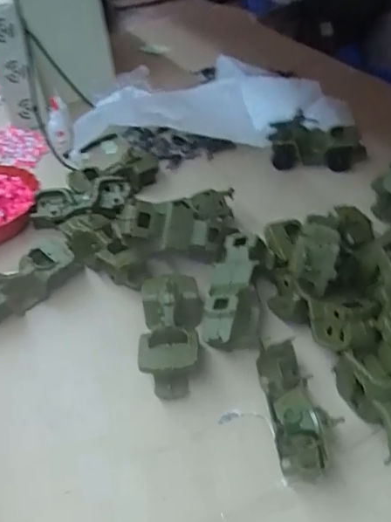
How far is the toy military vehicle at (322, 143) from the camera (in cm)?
105.3
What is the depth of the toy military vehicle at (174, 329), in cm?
71.2
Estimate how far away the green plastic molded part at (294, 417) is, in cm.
62.9
